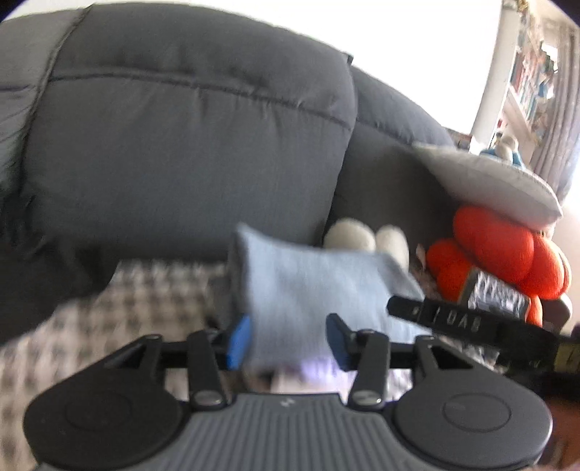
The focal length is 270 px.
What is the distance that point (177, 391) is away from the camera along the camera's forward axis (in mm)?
204

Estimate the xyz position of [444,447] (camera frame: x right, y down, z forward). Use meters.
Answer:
(0.032, 0.039, 0.037)

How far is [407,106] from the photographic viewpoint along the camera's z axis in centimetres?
56.3

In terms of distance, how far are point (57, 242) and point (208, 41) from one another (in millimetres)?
358

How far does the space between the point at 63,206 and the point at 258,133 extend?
29.0 cm

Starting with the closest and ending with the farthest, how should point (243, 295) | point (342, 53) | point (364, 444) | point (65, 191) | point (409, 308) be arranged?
point (364, 444), point (409, 308), point (243, 295), point (65, 191), point (342, 53)

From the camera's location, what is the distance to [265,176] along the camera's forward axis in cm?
37.1

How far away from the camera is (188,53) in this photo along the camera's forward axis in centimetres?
30.1

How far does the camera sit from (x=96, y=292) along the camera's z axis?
25.7cm

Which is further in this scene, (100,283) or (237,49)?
(237,49)

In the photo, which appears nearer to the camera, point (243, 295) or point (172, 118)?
point (243, 295)

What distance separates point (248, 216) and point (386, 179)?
1.090ft

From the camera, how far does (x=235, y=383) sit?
0.765ft

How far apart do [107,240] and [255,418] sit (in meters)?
0.33

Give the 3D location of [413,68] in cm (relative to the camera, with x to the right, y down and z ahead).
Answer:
(41.9, -61.7, 66.2)

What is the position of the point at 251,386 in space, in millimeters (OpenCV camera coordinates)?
(-31, 113, 213)

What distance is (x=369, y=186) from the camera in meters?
0.52

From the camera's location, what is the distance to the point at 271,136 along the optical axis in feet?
1.21

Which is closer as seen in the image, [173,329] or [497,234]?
[173,329]

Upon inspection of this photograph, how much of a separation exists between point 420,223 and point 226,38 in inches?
22.12

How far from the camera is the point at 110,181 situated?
0.28 meters

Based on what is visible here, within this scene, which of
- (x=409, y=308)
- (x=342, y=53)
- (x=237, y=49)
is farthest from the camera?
(x=342, y=53)

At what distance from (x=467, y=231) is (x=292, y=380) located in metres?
0.50
